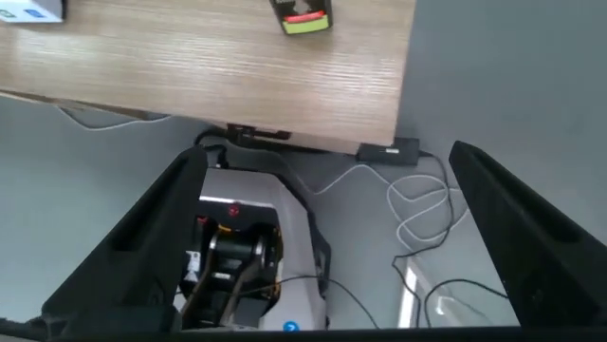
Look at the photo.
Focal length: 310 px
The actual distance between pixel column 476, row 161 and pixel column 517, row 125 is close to 1.075m.
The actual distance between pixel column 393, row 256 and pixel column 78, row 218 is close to 1.192m.
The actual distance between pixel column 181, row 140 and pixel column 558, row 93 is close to 1.258m.
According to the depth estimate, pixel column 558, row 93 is 0.963m from the camera.
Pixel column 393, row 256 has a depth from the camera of 1.018m.
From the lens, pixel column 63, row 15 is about 0.411m away.
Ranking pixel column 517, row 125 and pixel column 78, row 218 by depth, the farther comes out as pixel column 78, row 218.
